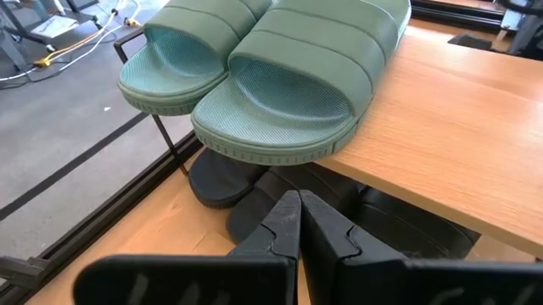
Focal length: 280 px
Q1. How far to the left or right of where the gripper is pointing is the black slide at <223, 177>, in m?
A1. I'd say 0.071 m left.

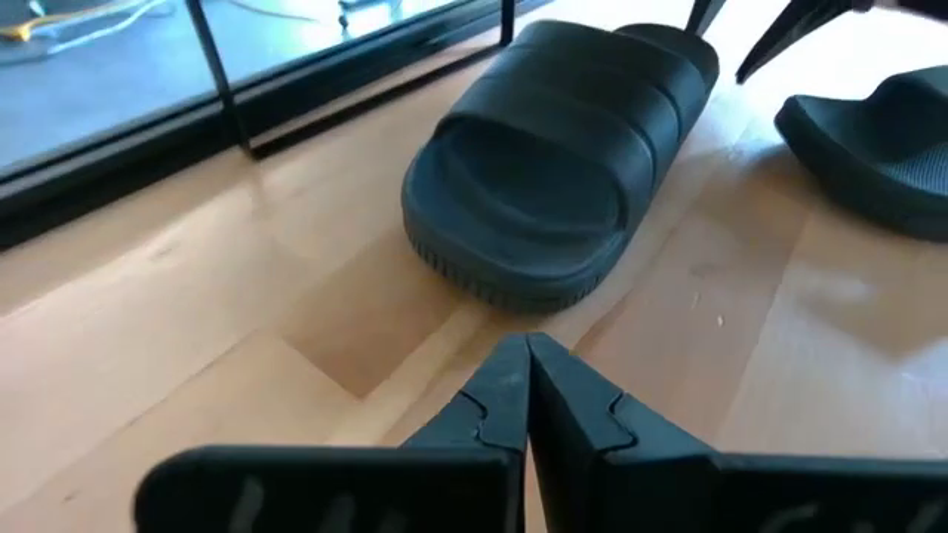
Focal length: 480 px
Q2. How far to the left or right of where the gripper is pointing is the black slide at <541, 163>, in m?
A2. I'd say 0.013 m right.

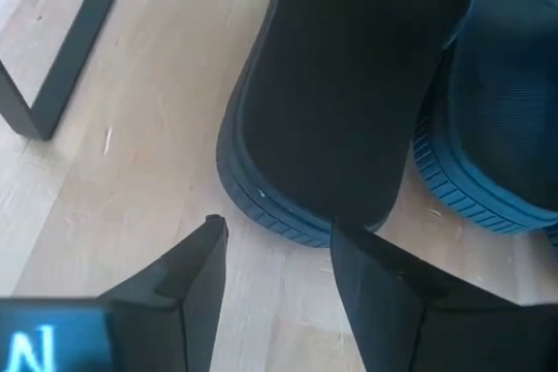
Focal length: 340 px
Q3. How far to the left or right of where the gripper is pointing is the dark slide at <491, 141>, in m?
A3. I'd say 0.109 m right.

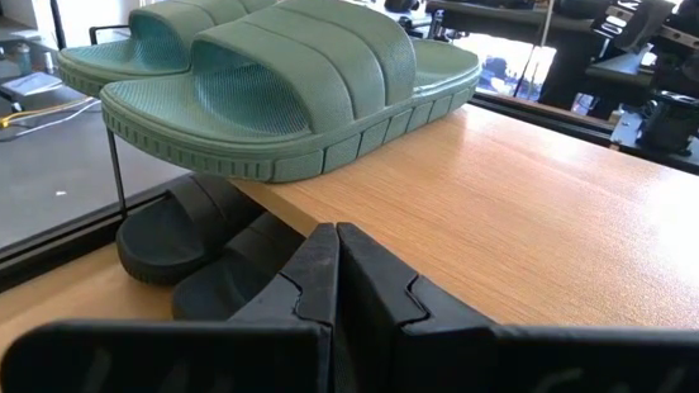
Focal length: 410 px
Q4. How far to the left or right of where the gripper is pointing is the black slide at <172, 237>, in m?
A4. I'd say 0.109 m left.

